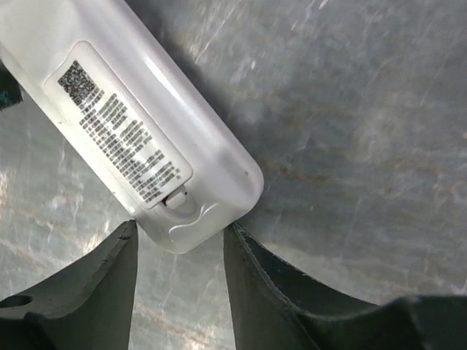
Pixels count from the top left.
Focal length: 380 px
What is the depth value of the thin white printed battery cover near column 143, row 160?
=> 12.6 cm
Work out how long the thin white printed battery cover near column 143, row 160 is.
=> 5.5 cm
